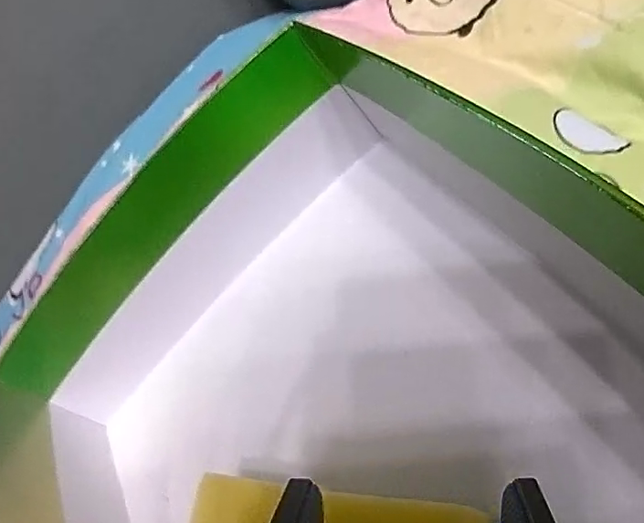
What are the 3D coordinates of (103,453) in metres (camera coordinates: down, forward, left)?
(0.085, 0.240, 0.106)

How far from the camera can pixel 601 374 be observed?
0.451 ft

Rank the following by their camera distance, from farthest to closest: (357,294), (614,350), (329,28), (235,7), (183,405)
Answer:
(235,7)
(329,28)
(183,405)
(357,294)
(614,350)

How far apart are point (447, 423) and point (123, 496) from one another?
155 mm

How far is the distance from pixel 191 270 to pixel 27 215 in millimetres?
390

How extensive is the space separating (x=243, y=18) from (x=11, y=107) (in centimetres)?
24.3

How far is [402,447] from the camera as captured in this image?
161 millimetres

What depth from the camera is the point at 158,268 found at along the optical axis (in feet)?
0.75

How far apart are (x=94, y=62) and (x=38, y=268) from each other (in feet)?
0.66

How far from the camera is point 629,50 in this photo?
215mm

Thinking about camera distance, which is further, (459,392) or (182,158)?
(182,158)

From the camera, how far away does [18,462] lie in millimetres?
195

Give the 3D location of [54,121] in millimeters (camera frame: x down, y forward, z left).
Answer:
(-145, 505, 268)

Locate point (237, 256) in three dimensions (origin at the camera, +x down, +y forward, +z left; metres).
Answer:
(-0.002, 0.242, 0.037)

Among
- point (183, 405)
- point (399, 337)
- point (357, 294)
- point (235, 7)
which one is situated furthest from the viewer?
point (235, 7)

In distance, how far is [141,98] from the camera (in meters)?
0.52

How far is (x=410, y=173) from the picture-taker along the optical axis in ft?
0.73

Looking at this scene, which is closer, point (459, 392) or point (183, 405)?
point (459, 392)

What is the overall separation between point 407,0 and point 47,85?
1.151 feet

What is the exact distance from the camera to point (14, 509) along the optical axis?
0.17 m

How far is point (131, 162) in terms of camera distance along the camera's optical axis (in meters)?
0.45

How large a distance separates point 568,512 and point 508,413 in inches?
1.34

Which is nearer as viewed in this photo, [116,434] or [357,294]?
[357,294]
